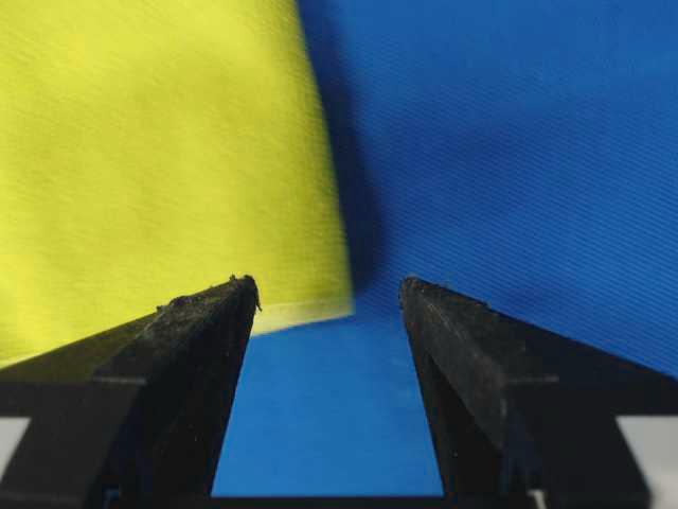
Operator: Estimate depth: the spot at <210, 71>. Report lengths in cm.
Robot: 20.5
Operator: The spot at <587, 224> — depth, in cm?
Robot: 20.3
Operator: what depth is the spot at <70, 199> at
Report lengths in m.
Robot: 0.210
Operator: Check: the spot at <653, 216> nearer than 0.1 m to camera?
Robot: no
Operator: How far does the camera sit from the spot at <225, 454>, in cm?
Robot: 22.1
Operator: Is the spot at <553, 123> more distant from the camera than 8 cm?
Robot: yes
